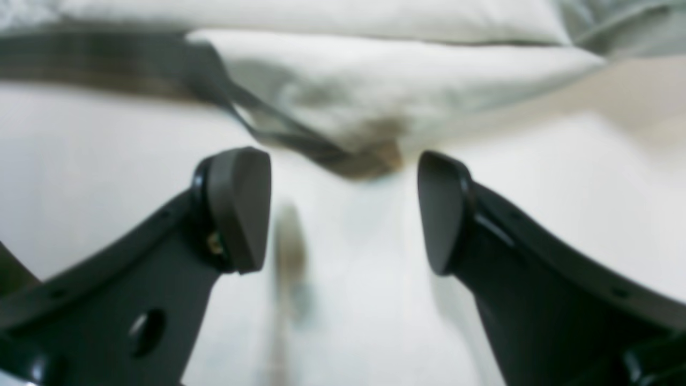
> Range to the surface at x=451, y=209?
About 8.1 cm.
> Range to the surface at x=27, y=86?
About 13.6 cm.
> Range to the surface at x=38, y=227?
About 14.0 cm.
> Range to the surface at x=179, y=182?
About 13.2 cm.
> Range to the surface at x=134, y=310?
About 5.9 cm.
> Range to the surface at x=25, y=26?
About 12.8 cm.
